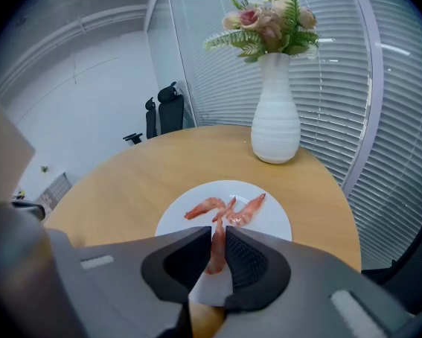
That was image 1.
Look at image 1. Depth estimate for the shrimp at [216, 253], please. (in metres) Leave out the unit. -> 0.093
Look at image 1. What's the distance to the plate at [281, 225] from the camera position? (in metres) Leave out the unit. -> 0.099
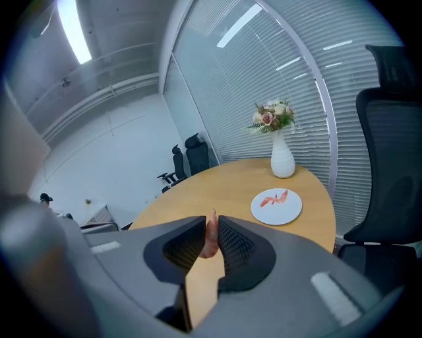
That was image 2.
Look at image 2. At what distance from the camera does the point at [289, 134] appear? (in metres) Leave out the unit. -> 0.489
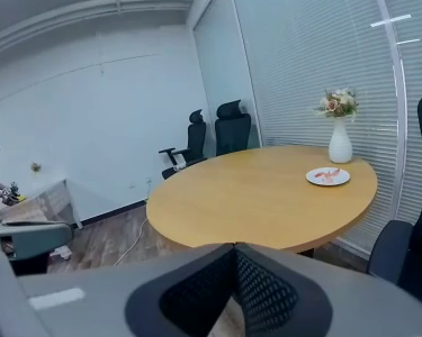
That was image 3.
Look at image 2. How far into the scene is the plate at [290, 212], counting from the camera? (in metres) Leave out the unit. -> 0.212
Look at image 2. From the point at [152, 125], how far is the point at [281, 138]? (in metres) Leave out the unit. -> 2.443
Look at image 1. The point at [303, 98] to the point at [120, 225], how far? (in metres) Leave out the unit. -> 0.585
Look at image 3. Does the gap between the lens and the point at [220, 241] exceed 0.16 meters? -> Yes
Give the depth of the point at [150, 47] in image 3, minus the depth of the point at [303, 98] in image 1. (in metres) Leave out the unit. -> 1.867
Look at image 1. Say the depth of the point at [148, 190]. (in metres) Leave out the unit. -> 0.214
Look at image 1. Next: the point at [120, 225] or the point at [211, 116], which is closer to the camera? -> point at [120, 225]
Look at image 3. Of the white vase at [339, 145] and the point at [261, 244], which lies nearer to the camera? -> point at [261, 244]
